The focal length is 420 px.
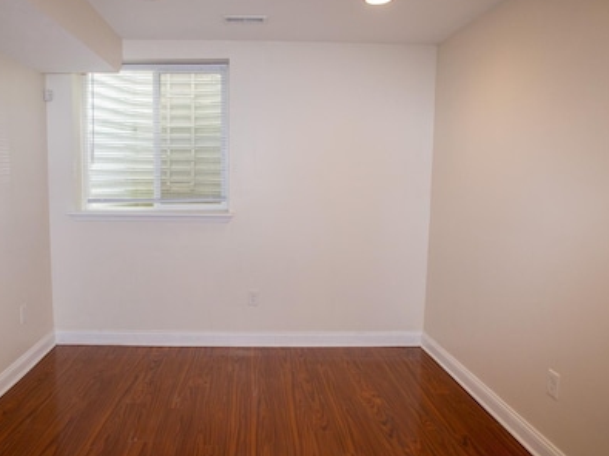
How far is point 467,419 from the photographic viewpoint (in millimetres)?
2470

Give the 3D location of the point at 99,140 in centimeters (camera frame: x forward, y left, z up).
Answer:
(312, 164, 69)

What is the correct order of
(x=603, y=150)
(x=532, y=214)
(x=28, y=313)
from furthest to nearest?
(x=28, y=313) > (x=532, y=214) > (x=603, y=150)

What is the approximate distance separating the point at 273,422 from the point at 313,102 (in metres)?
2.24

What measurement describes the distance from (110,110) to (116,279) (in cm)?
134

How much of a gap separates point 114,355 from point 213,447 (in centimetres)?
140

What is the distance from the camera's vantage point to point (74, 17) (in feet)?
6.91

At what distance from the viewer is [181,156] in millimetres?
3230

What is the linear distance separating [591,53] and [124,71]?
2899 millimetres

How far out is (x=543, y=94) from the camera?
2197 mm

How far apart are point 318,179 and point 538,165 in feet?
4.82

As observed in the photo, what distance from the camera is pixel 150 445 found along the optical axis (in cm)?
199

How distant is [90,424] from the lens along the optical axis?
2121mm

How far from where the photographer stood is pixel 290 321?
3360mm

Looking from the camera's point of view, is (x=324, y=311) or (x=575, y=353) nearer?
(x=575, y=353)

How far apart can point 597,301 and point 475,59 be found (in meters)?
1.64

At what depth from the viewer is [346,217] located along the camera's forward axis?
10.9 ft

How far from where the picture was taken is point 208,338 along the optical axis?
129 inches

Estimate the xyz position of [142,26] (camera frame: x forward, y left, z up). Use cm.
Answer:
(272, 111, 137)

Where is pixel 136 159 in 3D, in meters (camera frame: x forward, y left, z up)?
(3.18, 1.36, 0.55)

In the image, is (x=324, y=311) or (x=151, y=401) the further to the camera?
(x=324, y=311)

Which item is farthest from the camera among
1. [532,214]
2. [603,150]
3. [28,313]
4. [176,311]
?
[176,311]

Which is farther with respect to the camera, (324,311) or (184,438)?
(324,311)
